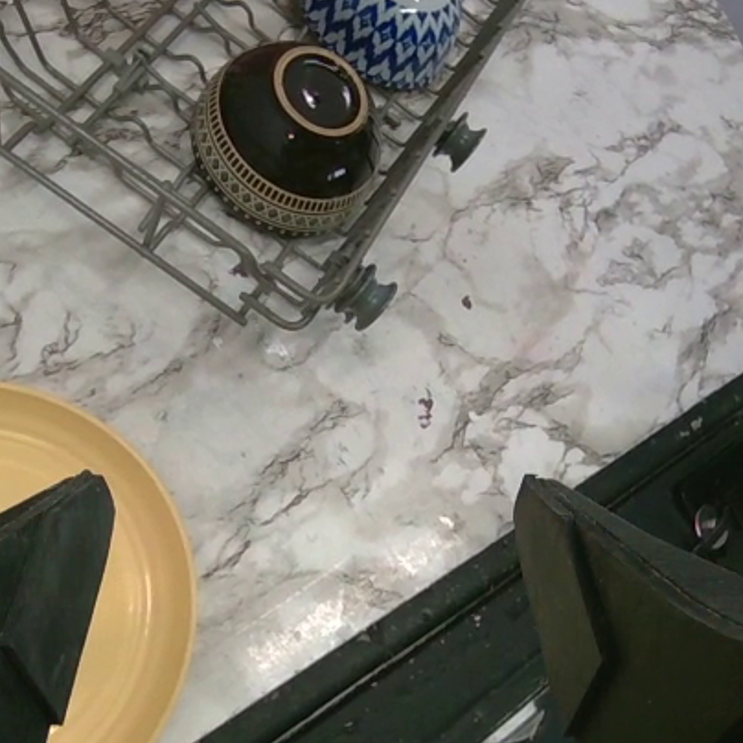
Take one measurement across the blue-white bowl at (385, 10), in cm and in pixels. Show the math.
True size: about 9.9 cm
Edges: (306, 22), (458, 22)
Apparent size = 458 - 306 = 152 px
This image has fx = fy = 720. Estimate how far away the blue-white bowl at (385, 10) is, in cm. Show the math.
Distance = focal length * true size / apparent size = 720 * 9.9 / 152 = 46.9 cm
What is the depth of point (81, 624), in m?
0.139
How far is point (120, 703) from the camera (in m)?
0.319
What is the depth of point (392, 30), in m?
0.445
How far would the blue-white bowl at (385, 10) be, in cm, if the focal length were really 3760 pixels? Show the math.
Distance = focal length * true size / apparent size = 3760 * 9.9 / 152 = 244.9 cm
